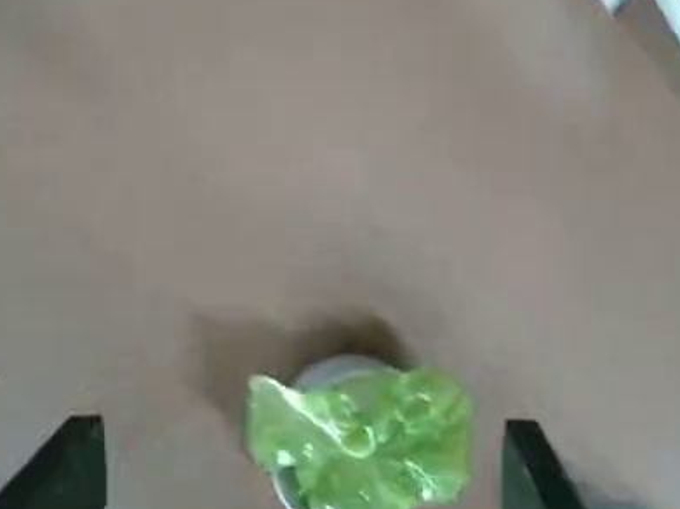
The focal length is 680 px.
- Estimate how far from the lens the lettuce at <359, 452> is.
- About 41.9 centimeters
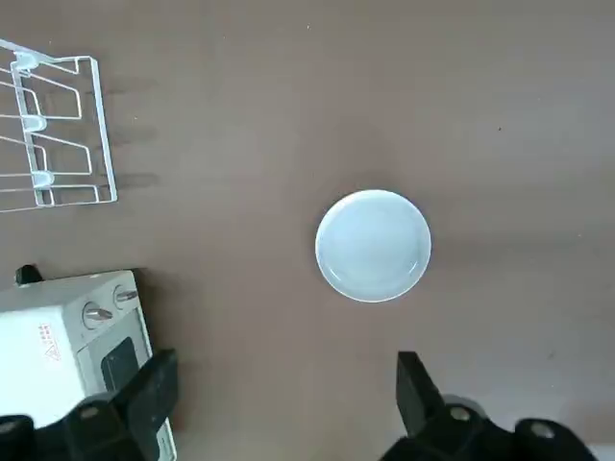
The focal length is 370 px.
- Estimate how far from the lens the larger grey dish at <374, 245> is.
- About 61.2 centimeters
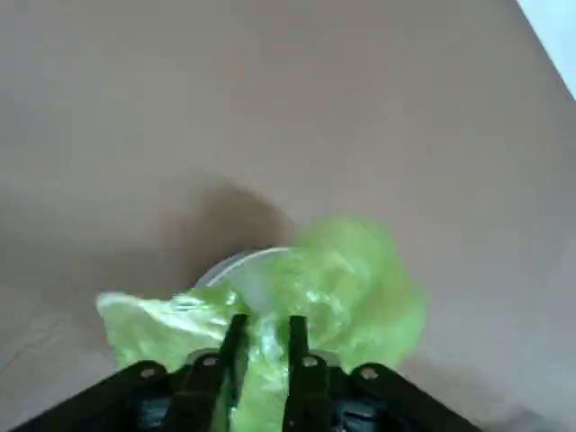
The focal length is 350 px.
- Estimate how far from the lens the lettuce at <351, 271> is.
- About 16.5 centimeters
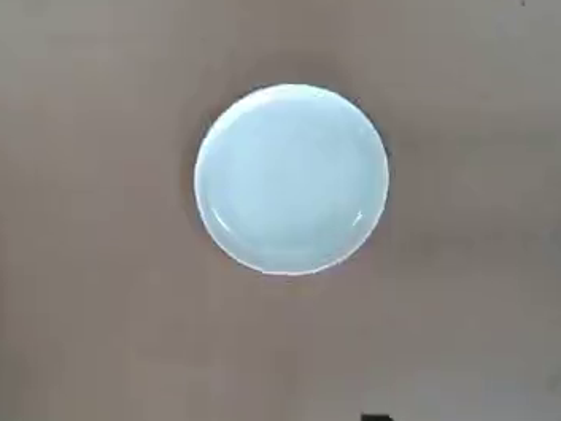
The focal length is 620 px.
- Estimate how far from the lens the wide plate at <291, 178> is.
- About 60.5 centimeters
